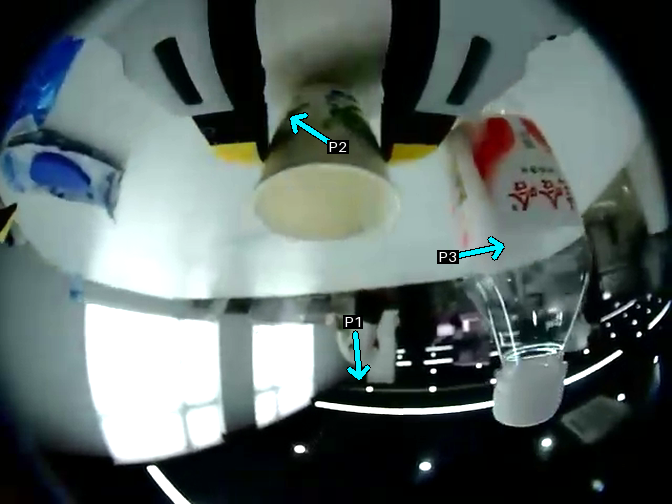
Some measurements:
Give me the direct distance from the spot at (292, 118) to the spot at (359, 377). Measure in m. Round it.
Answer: 6.4
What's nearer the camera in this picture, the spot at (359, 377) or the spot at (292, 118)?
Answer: spot at (292, 118)
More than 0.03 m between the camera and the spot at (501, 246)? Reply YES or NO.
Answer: YES
